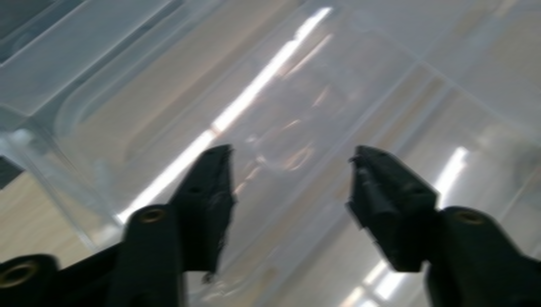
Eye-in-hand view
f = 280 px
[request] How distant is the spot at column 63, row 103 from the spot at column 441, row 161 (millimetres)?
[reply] 385
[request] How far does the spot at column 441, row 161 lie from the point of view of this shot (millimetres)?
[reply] 265
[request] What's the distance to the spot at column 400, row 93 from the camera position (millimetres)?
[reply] 286
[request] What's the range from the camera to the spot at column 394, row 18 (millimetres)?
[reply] 311
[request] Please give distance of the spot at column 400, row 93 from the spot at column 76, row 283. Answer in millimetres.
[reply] 300
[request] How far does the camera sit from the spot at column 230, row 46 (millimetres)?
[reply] 303
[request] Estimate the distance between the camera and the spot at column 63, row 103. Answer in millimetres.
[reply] 284
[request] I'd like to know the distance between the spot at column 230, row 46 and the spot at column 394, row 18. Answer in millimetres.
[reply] 187
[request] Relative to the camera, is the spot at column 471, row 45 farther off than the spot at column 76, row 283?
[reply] Yes
